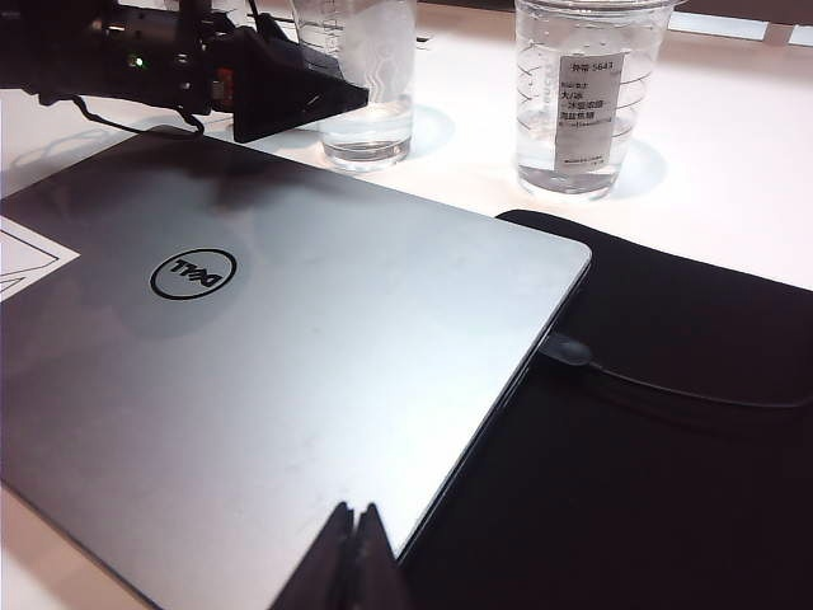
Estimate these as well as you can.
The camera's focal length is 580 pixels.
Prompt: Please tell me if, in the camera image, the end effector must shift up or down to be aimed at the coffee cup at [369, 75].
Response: Up

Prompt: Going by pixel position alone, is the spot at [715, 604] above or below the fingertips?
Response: Below

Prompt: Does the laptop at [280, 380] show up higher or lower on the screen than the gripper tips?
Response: Higher

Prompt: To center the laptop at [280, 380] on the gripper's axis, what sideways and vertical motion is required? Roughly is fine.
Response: Left: 5 cm; down: 6 cm

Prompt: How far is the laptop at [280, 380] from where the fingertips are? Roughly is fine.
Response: 14 cm

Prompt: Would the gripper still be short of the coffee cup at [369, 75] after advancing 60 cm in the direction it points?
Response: No

